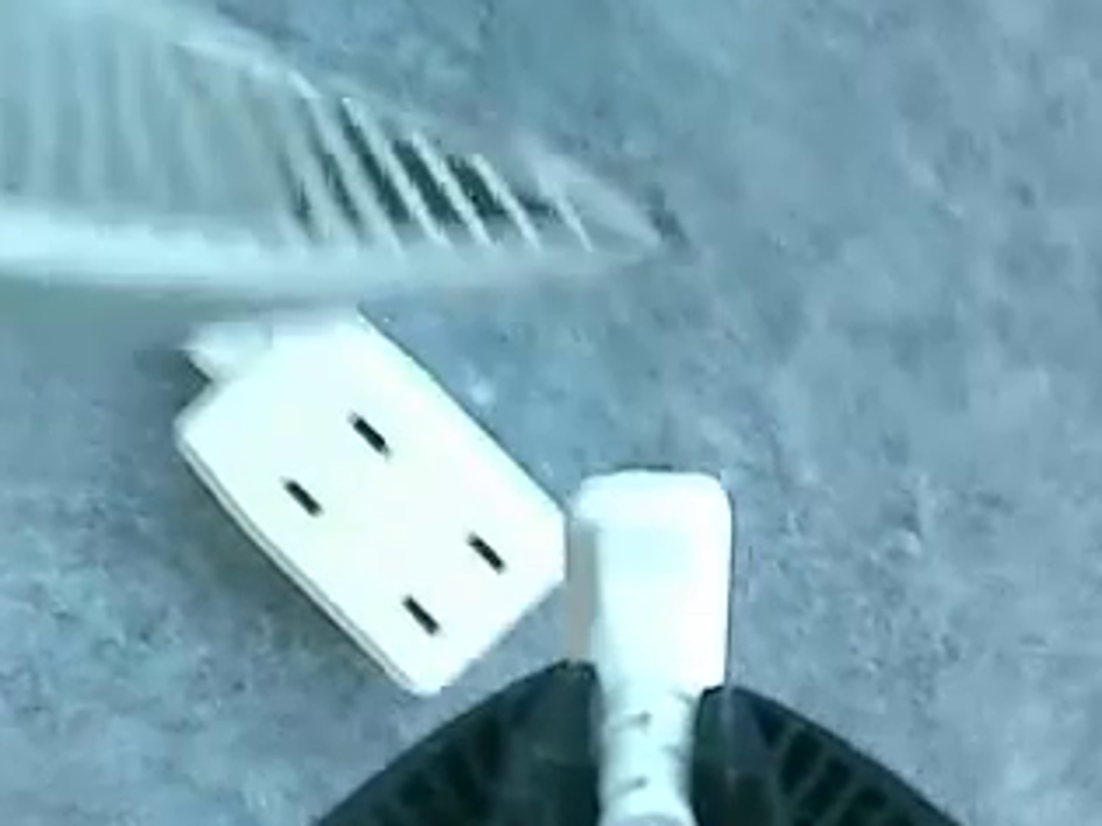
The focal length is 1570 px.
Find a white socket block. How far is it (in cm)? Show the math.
Position in the image: (376, 498)
Opposite edges: (274, 565), (447, 392)
Span in pixels = √((447 - 274)² + (565 - 392)²) = 245 px
True span ≈ 3.2 cm
Depth = focal length × true span / span in pixels = 1570 × 3.2 / 245 = 20.5 cm
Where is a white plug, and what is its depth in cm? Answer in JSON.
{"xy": [645, 579], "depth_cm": 13.2}
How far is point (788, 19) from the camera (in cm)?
22.5
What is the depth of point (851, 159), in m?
0.226
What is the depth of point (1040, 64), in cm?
22.8
